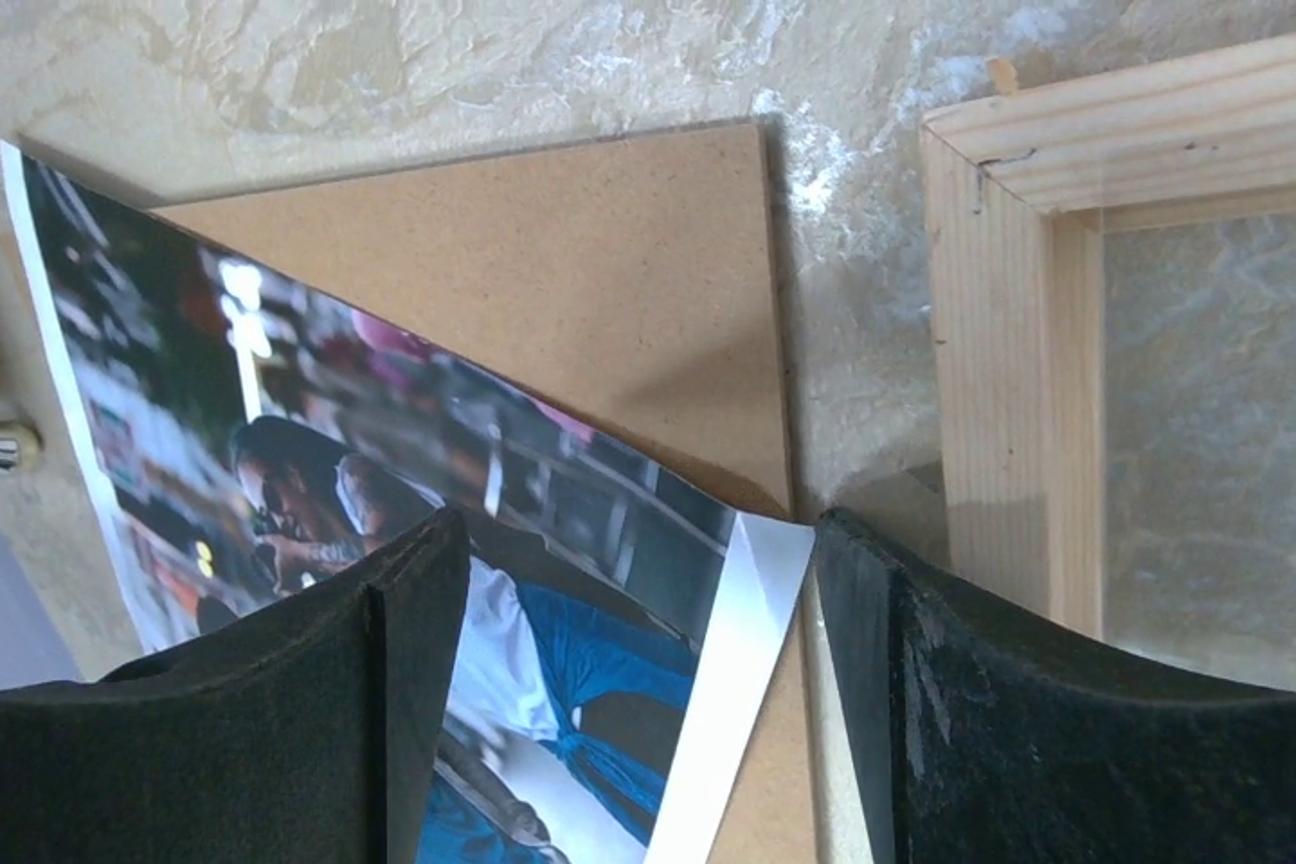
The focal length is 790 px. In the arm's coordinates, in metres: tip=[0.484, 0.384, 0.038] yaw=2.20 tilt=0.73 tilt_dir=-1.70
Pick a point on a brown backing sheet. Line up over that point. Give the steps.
Brown backing sheet: pixel (571, 261)
Going straight down, the gripper lands at: (687, 491)
Error right in the picture ≈ -0.027 m
Error up in the picture ≈ 0.044 m
Picture right, in the arm's axes = (cos(yaw), sin(yaw)) = (cos(2.20), sin(2.20)) = (-0.589, 0.808)
Picture up, in the arm's axes = (-sin(yaw), cos(yaw)) = (-0.808, -0.589)
Move = error right * picture right + error up * picture up = -0.027 * (-0.589, 0.808) + 0.044 * (-0.808, -0.589) = (-0.020, -0.048) m
New position = tip + move = (0.484, 0.384) + (-0.020, -0.048) = (0.464, 0.336) m
Length of the move = sqrt((-0.020)^2 + (-0.048)^2) = 0.052 m
Lined up to begin with (within 0.02 m)? 0.052 >= 0.02, so no
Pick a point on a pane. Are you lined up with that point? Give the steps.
Pane: pixel (1255, 301)
Going straight down, the gripper lands at: (687, 491)
Error right in the picture ≈ 0.084 m
Error up in the picture ≈ 0.050 m
Picture right, in the arm's axes = (cos(yaw), sin(yaw)) = (cos(2.20), sin(2.20)) = (-0.589, 0.808)
Picture up, in the arm's axes = (-sin(yaw), cos(yaw)) = (-0.808, -0.589)
Move = error right * picture right + error up * picture up = 0.084 * (-0.589, 0.808) + 0.050 * (-0.808, -0.589) = (-0.090, 0.038) m
New position = tip + move = (0.484, 0.384) + (-0.090, 0.038) = (0.394, 0.422) m
Length of the move = sqrt((-0.090)^2 + 0.038^2) = 0.098 m
Lined up (within 0.02 m)? 0.098 >= 0.02, so no
